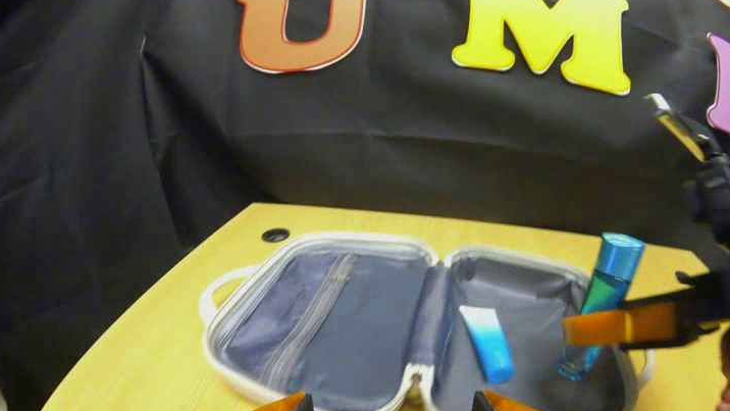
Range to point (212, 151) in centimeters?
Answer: 70.3 centimetres
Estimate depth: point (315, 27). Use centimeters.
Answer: 55.8 centimetres
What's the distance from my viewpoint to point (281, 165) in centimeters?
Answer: 68.8 centimetres
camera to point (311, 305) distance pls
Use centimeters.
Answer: 34.0 centimetres
